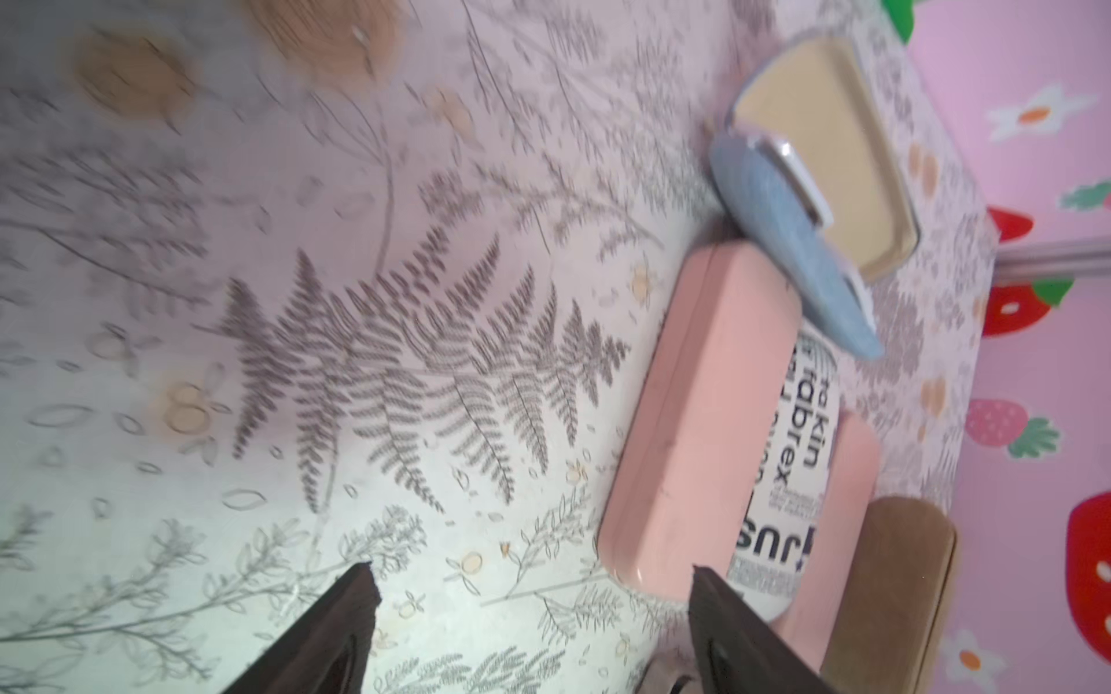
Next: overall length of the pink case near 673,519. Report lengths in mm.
155 mm
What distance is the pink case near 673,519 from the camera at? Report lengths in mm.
170 mm
